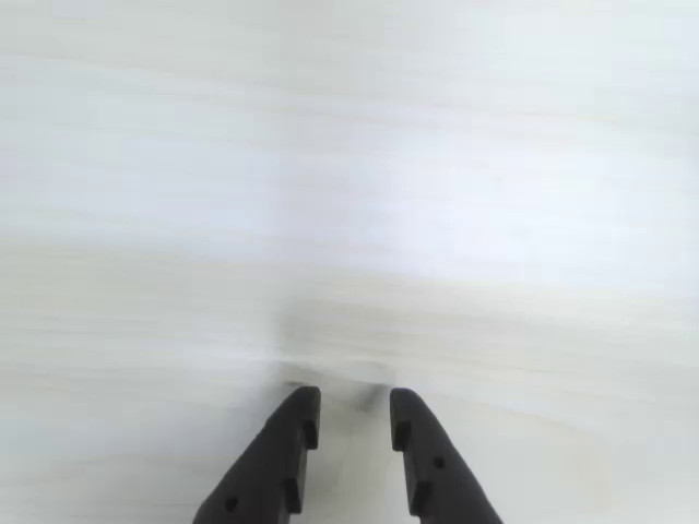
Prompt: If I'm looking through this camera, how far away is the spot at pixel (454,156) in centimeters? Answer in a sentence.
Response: The distance between the lens and the spot at pixel (454,156) is 13.5 centimetres.

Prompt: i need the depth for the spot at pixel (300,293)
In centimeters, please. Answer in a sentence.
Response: The picture puts the spot at pixel (300,293) at a depth of 13.5 centimetres.

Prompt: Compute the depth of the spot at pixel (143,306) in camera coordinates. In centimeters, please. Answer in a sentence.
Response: The estimated depth of the spot at pixel (143,306) from the camera is 13.3 centimetres.

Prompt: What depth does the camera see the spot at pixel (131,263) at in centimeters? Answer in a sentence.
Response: The spot at pixel (131,263) has a depth from the camera of 13.3 centimetres.

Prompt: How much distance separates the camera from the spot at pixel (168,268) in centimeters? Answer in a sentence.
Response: The spot at pixel (168,268) appears at a camera distance of 13.3 centimetres.

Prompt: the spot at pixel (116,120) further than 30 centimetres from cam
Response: No

